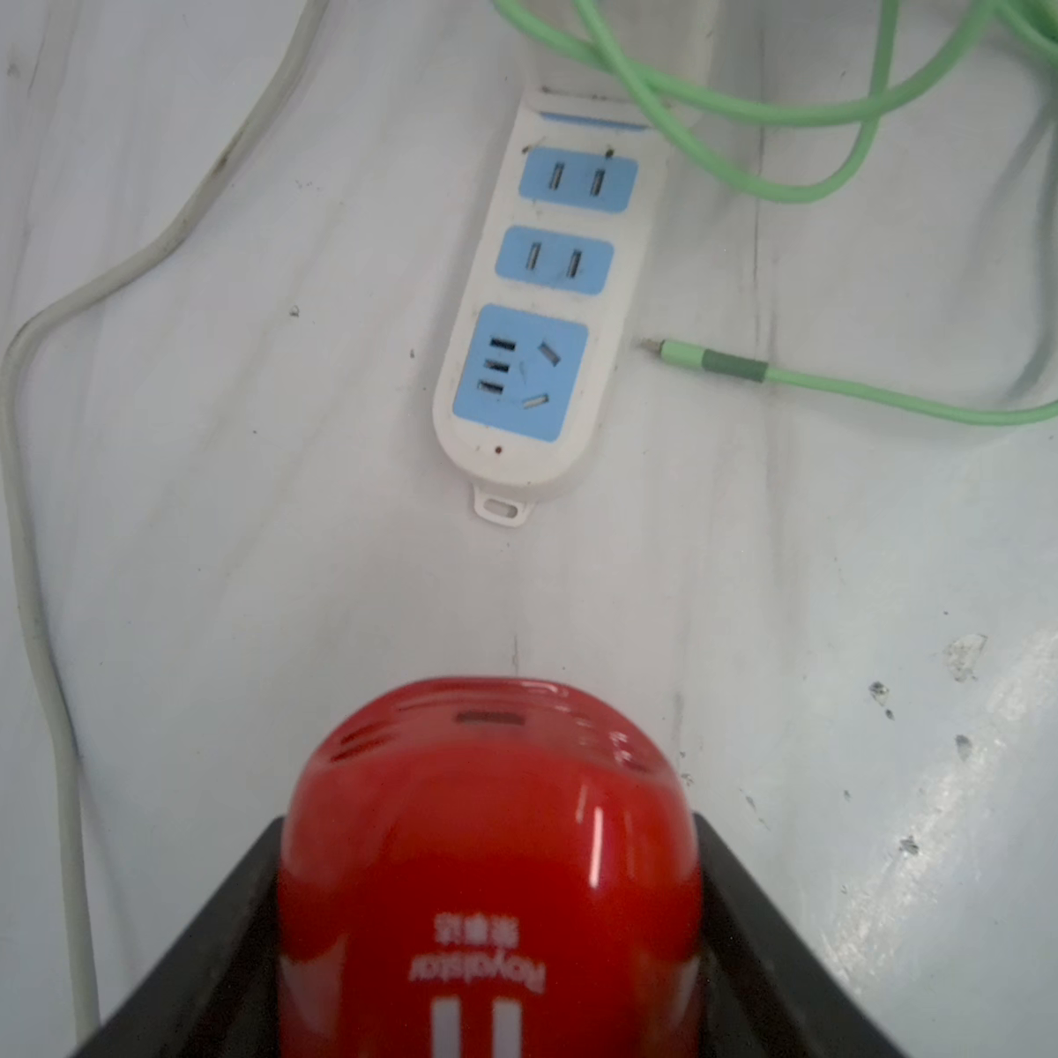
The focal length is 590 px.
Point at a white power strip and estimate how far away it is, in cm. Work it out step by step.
Position in the image: (532, 301)
Edges: (466, 283), (624, 329)
Apparent size = sqrt((624 - 466)^2 + (329 - 283)^2) = 165 px
Physical size ≈ 4.9 cm
Depth = focal length * physical size / apparent size = 590 * 4.9 / 165 = 17.5 cm
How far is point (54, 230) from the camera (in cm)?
26.0
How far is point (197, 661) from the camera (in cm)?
22.1
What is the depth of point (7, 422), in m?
0.250
